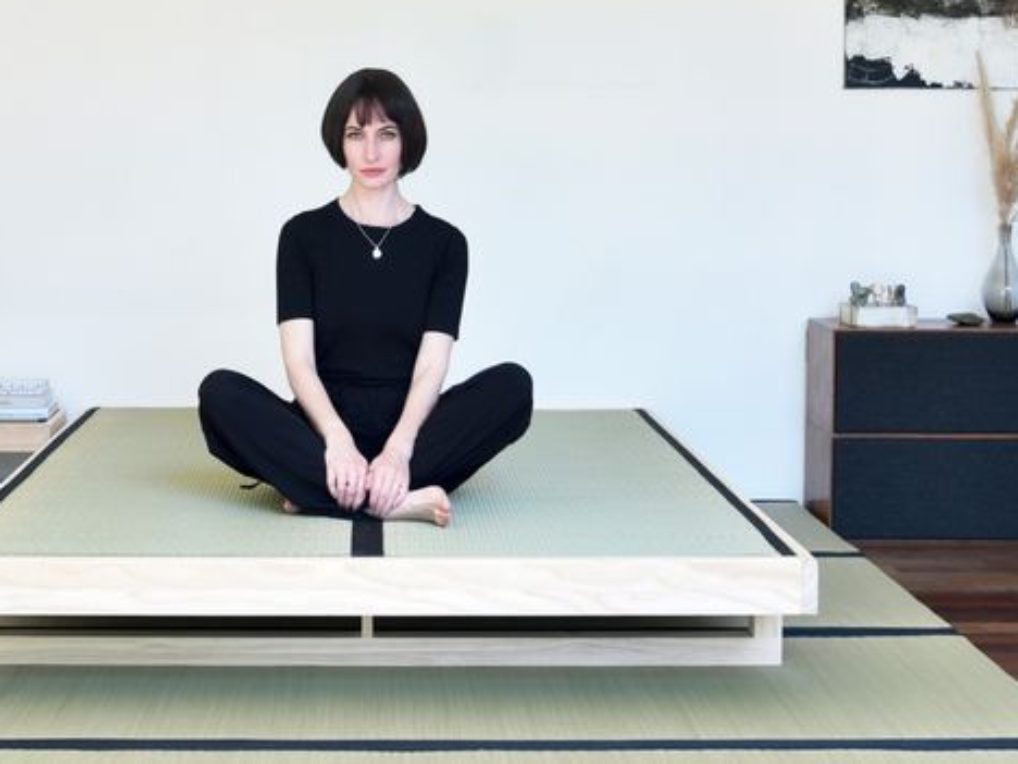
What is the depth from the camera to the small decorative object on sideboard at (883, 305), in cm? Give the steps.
Edges: (840, 309), (917, 311)
True size across the view ≈ 22.1 cm
Size in the image = sqrt((917 - 840)^2 + (311 - 309)^2) = 77 px
Focal length ≈ 1540 px
Distance from the camera = focal length * true size / size in the image = 1540 * 22.1 / 77 = 442.0 cm
